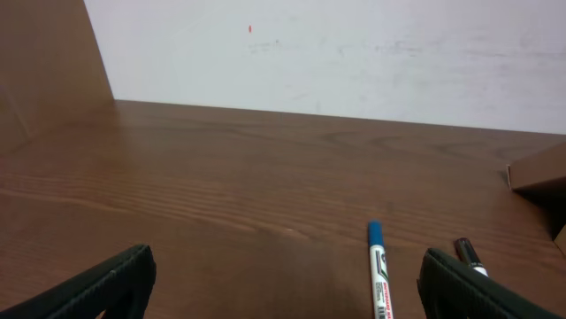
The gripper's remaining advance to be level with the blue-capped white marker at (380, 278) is 117 mm.
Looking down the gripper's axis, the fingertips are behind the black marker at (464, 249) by 157 mm.
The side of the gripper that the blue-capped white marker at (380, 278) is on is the right.
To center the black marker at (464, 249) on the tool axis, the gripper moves 189 mm to the right and 143 mm down.
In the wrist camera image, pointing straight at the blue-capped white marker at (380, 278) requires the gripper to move down.
